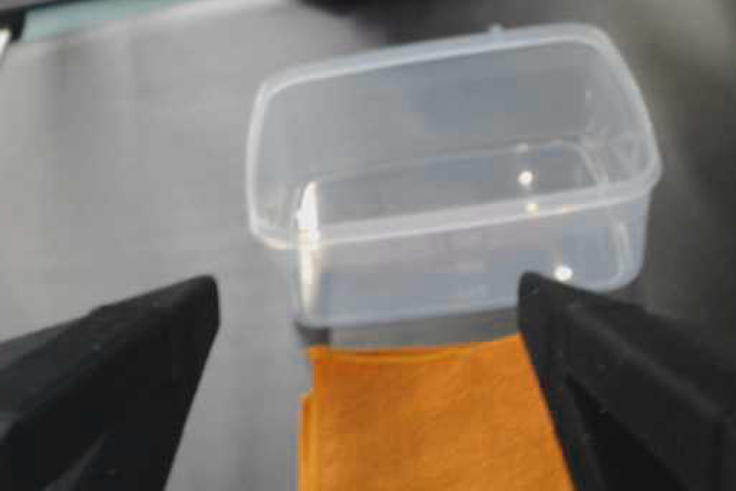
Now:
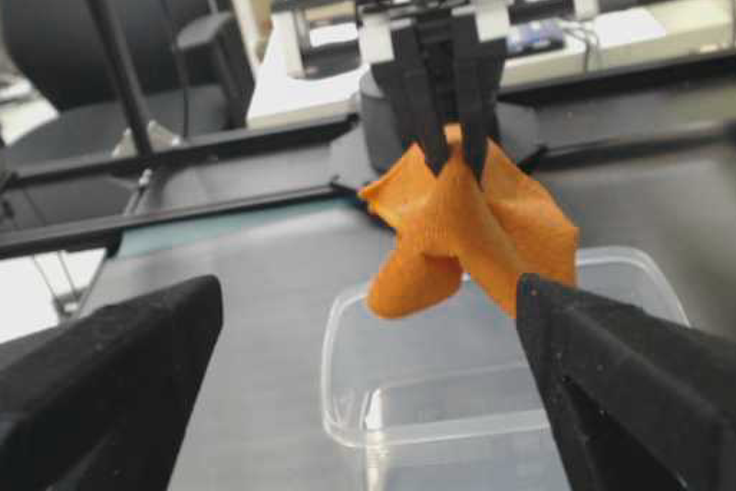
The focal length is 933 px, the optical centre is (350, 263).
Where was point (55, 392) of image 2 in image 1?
on the gripper
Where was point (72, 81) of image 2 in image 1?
out of view
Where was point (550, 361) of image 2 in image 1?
on the gripper
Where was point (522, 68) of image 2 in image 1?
out of view
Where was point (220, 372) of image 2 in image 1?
[140, 167]
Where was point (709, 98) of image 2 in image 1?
out of view
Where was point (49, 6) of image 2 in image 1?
out of view
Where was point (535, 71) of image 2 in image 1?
out of view
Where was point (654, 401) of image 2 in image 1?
on the gripper
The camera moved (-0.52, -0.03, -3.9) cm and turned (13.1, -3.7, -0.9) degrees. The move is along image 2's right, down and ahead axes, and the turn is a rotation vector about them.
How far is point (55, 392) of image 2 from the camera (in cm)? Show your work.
Match in image 1: it moves with the camera, so can't triangulate
Estimated depth ≈ 9.5 cm
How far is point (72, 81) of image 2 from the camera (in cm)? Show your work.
Match in image 1: out of view, so can't triangulate
Estimated depth ≈ 169.7 cm
